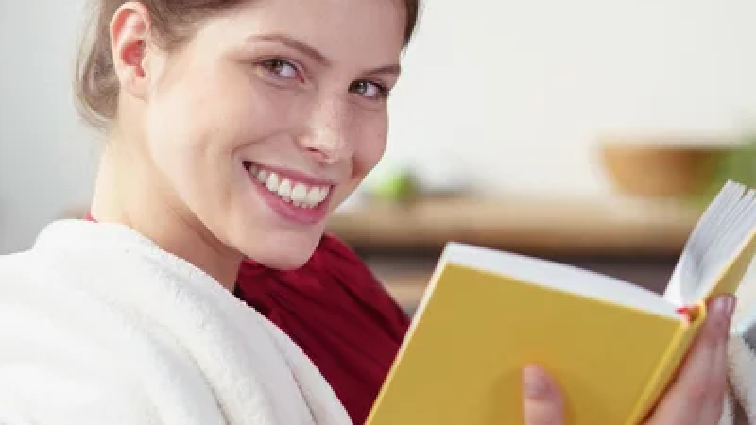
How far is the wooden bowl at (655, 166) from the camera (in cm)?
342.8
